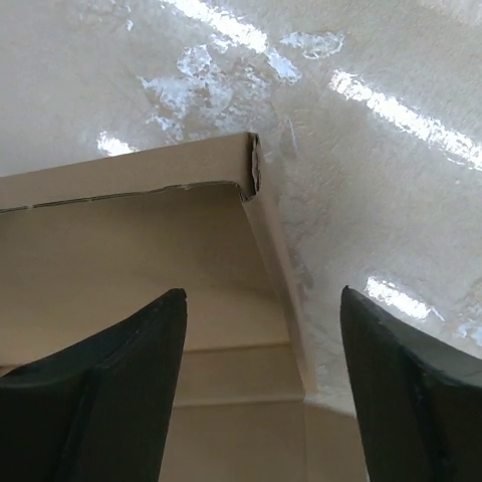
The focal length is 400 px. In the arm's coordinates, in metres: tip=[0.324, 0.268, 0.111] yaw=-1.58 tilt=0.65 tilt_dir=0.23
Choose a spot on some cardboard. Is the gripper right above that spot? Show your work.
Cardboard: at (79, 243)
Going straight down, the gripper lands at: (270, 277)
Error right in the image ≈ -0.074 m
Error up in the image ≈ 0.016 m
Image right, in the arm's axes = (cos(yaw), sin(yaw)) = (cos(-1.58), sin(-1.58)) = (-0.009, -1.000)
Image up, in the arm's axes = (-sin(yaw), cos(yaw)) = (1.000, -0.009)
Move = error right × image right + error up × image up = -0.074 × (-0.009, -1.000) + 0.016 × (1.000, -0.009) = (0.017, 0.074) m
New position = tip + move = (0.324, 0.268) + (0.017, 0.074) = (0.341, 0.342) m
Distance to move = √(0.017² + 0.074²) = 0.076 m
Lined up (within 0.02 m)? 0.076 ≥ 0.02, so no
